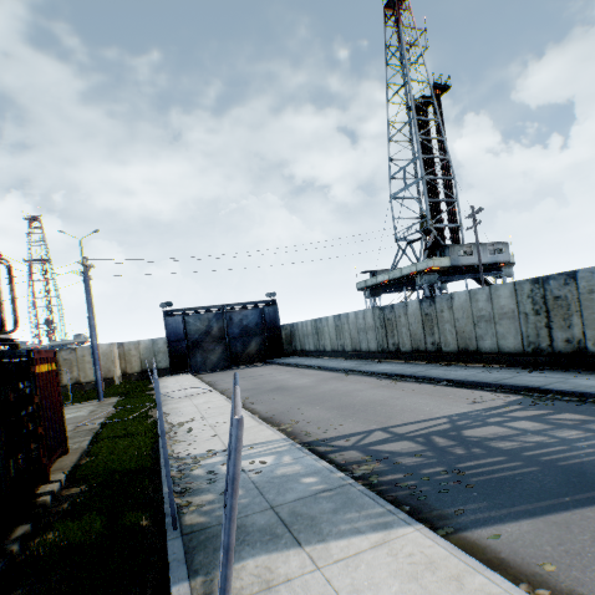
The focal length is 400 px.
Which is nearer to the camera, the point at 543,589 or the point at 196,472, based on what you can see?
the point at 543,589

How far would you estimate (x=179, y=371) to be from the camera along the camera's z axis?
123ft

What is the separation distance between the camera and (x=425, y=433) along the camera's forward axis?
9155 millimetres

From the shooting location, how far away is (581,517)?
474 centimetres

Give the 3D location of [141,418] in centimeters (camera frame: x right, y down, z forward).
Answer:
(-622, 494, 1598)

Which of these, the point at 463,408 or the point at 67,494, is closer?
the point at 67,494

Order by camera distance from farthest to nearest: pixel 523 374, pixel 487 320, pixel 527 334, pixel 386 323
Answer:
pixel 386 323 → pixel 487 320 → pixel 527 334 → pixel 523 374

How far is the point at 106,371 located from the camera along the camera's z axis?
1283 inches

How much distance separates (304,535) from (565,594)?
289 centimetres

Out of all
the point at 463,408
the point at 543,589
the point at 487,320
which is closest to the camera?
the point at 543,589

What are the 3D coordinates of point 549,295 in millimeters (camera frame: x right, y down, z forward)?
(9179, -11, 14062)

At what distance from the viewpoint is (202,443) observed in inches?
412

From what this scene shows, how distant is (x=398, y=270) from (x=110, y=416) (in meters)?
27.5

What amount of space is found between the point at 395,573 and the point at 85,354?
33492mm

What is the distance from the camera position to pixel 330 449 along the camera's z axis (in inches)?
354

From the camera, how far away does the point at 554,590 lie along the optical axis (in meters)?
3.59

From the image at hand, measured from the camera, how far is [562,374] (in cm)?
1285

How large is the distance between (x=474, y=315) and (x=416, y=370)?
12.0 feet

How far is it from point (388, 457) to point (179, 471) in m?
4.35

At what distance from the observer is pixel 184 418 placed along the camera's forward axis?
14414 mm

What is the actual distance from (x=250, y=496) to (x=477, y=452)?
443 cm

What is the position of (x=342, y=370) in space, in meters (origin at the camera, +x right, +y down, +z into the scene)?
(2.79, 4.53, 23.84)
